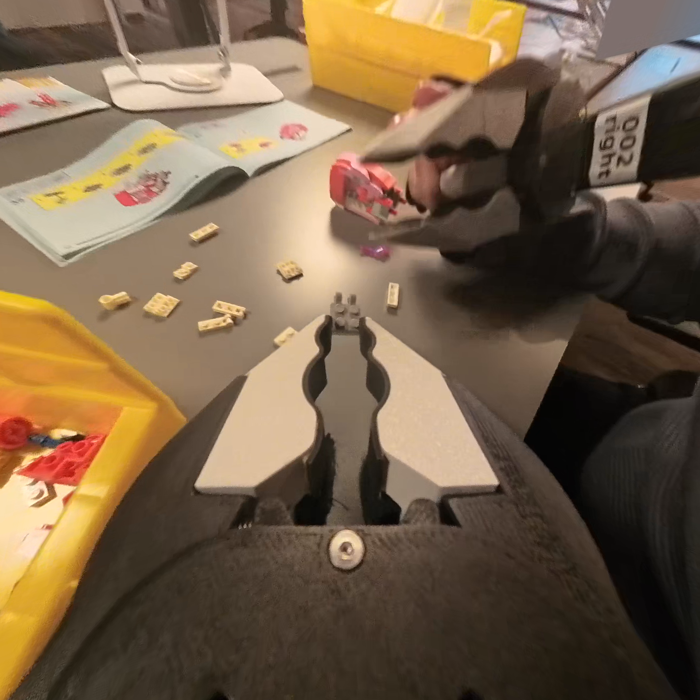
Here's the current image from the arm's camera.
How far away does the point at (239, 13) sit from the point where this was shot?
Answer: 2.990 m.
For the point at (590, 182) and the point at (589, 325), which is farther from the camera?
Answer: The point at (589, 325).
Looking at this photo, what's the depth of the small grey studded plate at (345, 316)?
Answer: 0.152 m.
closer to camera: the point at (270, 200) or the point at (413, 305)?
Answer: The point at (413, 305).
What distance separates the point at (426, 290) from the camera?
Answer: 0.254 m.
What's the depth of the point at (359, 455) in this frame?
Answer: 0.172 m.
